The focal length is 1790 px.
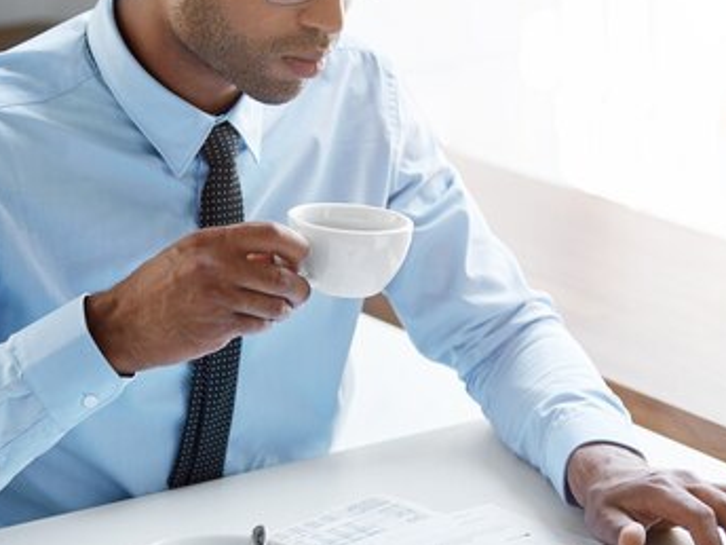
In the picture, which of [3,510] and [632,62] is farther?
[632,62]

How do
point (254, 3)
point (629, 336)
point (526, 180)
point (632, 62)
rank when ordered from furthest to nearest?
1. point (632, 62)
2. point (526, 180)
3. point (629, 336)
4. point (254, 3)

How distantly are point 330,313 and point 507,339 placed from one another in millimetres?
185

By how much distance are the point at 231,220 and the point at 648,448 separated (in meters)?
0.48

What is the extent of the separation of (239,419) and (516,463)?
276 millimetres

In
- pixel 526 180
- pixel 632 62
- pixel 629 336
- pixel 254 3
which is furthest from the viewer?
pixel 632 62

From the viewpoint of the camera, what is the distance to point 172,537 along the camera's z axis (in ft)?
4.83

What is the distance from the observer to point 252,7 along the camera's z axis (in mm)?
1575

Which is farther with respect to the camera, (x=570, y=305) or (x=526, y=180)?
(x=526, y=180)

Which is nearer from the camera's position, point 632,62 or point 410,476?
point 410,476

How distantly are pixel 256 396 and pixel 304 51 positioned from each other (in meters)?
0.37

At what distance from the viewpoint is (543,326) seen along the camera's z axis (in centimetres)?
184

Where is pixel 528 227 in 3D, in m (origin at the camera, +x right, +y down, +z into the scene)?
(0.24, -0.07, 2.64)

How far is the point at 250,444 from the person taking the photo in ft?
5.84

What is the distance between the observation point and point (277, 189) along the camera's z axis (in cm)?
178

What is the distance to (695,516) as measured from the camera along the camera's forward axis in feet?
4.78

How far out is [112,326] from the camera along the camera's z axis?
1.42 metres

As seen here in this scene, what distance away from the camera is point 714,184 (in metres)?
3.91

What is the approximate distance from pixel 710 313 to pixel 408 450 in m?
0.70

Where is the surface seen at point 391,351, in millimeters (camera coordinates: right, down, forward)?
(38, 107, 2409)

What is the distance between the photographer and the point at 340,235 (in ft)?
4.37

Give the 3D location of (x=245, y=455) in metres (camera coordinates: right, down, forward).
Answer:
(-0.12, 0.18, 1.78)

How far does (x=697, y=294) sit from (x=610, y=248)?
22 cm
